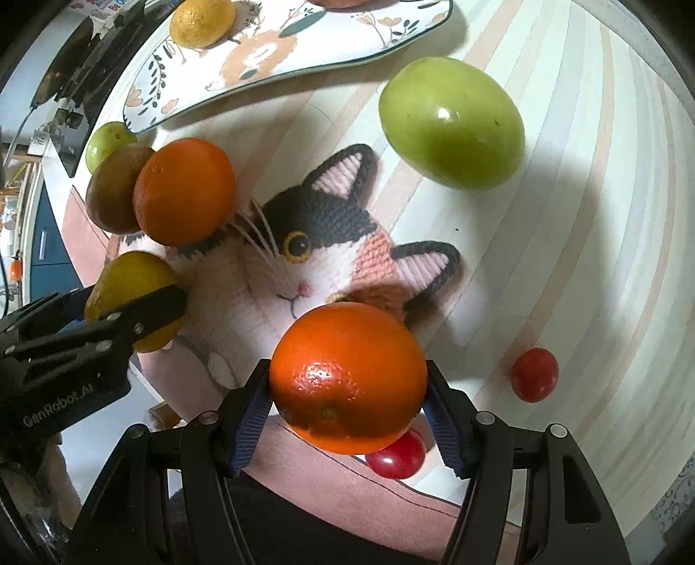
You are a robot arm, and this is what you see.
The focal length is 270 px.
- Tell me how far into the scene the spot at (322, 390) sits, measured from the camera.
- 8.5 centimeters.
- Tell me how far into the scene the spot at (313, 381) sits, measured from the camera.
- 8.6 centimeters.
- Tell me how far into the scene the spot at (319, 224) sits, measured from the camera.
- 13.4 centimeters.
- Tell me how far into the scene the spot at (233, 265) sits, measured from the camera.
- 14.9 centimeters.
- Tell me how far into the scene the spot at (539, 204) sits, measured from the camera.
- 10.6 centimeters.
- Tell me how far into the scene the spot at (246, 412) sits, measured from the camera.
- 7.9 centimeters.
